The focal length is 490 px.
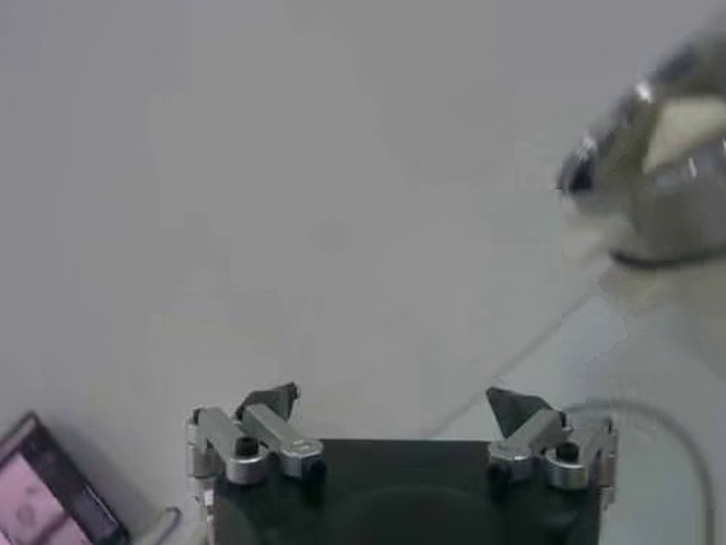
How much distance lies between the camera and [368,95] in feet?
2.182

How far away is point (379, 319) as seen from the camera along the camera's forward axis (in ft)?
2.347

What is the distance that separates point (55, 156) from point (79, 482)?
0.490 meters

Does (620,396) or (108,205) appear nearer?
(620,396)

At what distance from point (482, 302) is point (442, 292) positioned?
60mm

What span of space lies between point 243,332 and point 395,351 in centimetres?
22.9

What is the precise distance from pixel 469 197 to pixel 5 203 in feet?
2.224

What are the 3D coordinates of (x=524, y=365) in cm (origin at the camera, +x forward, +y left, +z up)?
(69.1, -23.2, -13.2)

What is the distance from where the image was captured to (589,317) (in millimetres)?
652

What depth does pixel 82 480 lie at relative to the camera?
0.751m

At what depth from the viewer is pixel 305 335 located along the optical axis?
28.59 inches

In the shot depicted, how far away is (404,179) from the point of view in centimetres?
68.1

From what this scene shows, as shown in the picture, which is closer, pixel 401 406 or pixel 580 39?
pixel 580 39

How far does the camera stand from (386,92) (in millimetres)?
663

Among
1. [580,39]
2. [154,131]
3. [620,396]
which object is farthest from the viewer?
[154,131]

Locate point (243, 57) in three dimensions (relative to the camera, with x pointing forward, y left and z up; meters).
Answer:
(0.666, 0.163, 0.293)

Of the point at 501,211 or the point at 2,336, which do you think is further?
the point at 2,336

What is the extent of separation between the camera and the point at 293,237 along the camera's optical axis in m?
0.704

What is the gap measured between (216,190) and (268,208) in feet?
0.256

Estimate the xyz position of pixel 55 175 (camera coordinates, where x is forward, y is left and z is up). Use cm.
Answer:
(71.1, 44.6, 14.0)

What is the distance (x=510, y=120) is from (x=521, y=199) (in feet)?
0.353

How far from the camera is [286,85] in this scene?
2.196 ft

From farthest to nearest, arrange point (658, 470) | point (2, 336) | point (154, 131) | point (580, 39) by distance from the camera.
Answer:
point (2, 336)
point (154, 131)
point (580, 39)
point (658, 470)
